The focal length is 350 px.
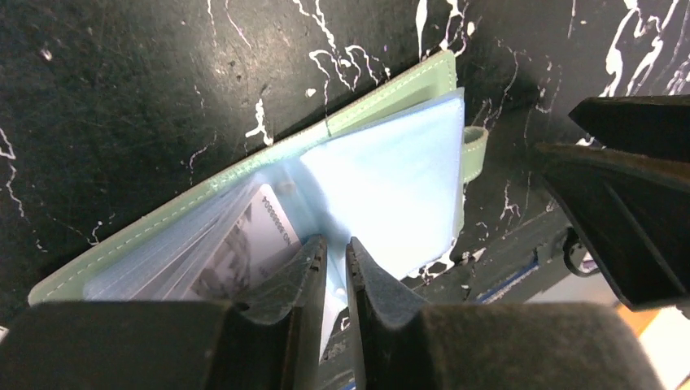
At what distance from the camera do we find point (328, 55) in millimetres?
113

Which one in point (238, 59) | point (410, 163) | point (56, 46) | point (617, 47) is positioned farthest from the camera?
point (617, 47)

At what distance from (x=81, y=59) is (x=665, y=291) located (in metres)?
0.210

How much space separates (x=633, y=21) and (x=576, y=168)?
0.388 feet

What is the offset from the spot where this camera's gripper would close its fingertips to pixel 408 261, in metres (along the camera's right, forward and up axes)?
(0.037, 0.026, -0.014)

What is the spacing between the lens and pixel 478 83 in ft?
0.508

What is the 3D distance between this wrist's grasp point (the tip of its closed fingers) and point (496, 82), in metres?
0.104

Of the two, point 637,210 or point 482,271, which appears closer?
point 637,210

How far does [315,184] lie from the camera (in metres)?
0.123

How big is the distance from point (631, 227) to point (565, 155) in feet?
0.124

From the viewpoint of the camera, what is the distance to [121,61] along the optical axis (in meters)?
0.086

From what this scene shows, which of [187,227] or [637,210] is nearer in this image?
[187,227]

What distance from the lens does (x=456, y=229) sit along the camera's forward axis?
0.182 metres

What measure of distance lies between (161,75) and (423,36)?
0.090 metres

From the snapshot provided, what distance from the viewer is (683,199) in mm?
122

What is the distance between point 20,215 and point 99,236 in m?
0.019

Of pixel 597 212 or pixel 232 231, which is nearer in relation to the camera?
pixel 232 231

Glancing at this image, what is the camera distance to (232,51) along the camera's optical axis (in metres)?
0.098

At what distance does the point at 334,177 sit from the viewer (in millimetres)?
125

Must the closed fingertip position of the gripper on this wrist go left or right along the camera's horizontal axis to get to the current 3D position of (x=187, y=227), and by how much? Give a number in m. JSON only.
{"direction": "left", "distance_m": 0.043}

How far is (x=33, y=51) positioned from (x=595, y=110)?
0.747ft

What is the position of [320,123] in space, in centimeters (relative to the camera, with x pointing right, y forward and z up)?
(-0.6, 12.1, 2.6)

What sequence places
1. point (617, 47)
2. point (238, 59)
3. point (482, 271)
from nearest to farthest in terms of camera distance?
point (238, 59)
point (617, 47)
point (482, 271)

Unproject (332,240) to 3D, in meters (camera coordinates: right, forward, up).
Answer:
(-0.003, 0.142, -0.017)

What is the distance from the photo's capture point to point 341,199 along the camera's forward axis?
13.1 centimetres

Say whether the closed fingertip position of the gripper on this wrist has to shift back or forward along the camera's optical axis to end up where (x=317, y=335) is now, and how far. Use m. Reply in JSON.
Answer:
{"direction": "back", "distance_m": 0.028}

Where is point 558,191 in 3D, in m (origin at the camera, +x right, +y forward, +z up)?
(0.101, 0.160, 0.003)
